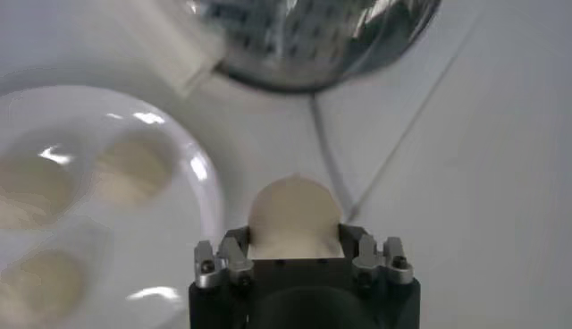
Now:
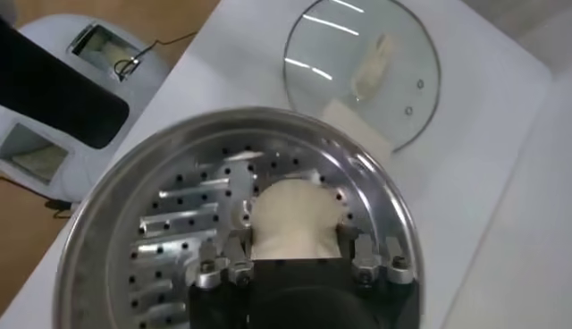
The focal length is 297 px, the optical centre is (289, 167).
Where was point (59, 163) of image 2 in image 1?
out of view
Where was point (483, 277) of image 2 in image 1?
[420, 125]
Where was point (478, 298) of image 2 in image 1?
[412, 140]
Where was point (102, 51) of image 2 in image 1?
out of view
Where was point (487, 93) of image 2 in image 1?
out of view
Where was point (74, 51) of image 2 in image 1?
out of view
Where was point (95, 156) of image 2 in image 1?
out of view
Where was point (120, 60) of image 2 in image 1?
out of view
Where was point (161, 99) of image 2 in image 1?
out of view
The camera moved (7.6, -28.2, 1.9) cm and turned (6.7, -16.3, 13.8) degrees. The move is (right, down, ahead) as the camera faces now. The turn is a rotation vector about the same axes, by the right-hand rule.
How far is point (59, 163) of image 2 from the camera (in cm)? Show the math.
Match in image 1: out of view, so can't triangulate
Depth ≈ 91.6 cm
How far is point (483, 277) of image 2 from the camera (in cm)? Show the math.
Match in image 1: (420, 125)
Lens distortion: small
Without the rotation = (420, 125) rotated by (-6.7, 16.3, -13.8) degrees = (521, 109)
Parallax in y = 109 - 277 = -168 px
Pixels from centre = 109 - 167 = -58 px
Depth = (focal length · move down - pixels from centre · move ahead) / parallax = (297 · (-28.2) - (-58) · 1.9) / (-168) = (-8375.4 - (-110.2)) / (-168) = -8265.2 / (-168) = 49.2 cm
